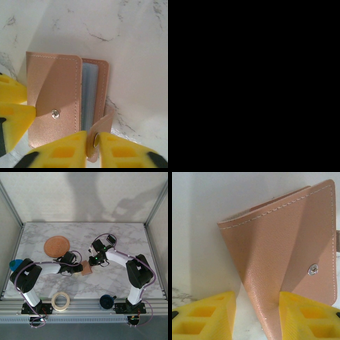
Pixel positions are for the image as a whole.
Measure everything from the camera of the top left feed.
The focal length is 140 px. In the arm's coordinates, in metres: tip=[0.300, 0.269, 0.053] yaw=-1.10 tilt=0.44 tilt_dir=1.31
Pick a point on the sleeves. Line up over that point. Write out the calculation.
Sleeves: pixel (87, 94)
Where the gripper would land: (93, 138)
Offset right in the image ≈ -0.016 m
Offset up in the image ≈ 0.024 m
Image right, in the arm's axes = (cos(yaw), sin(yaw)) = (cos(-1.10), sin(-1.10)) = (0.454, -0.891)
Image up, in the arm's axes = (-sin(yaw), cos(yaw)) = (0.891, 0.454)
Move = offset right × image right + offset up × image up = -0.016 × (0.454, -0.891) + 0.024 × (0.891, 0.454) = (0.014, 0.025) m
New position = tip + move = (0.300, 0.269) + (0.014, 0.025) = (0.314, 0.294) m
Distance to move = √(0.014² + 0.025²) = 0.029 m
Lined up to begin with (within 0.02 m)? 0.029 ≥ 0.02, so no
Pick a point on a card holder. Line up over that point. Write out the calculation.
Card holder: pixel (54, 101)
Where the gripper would land: (93, 138)
Offset right in the image ≈ -0.041 m
Offset up in the image ≈ 0.019 m
Image right, in the arm's axes = (cos(yaw), sin(yaw)) = (cos(-1.10), sin(-1.10)) = (0.454, -0.891)
Image up, in the arm's axes = (-sin(yaw), cos(yaw)) = (0.891, 0.454)
Move = offset right × image right + offset up × image up = -0.041 × (0.454, -0.891) + 0.019 × (0.891, 0.454) = (-0.002, 0.045) m
New position = tip + move = (0.300, 0.269) + (-0.002, 0.045) = (0.298, 0.314) m
Distance to move = √((-0.002)² + 0.045²) = 0.045 m
Lined up to begin with (within 0.02 m)? 0.045 ≥ 0.02, so no
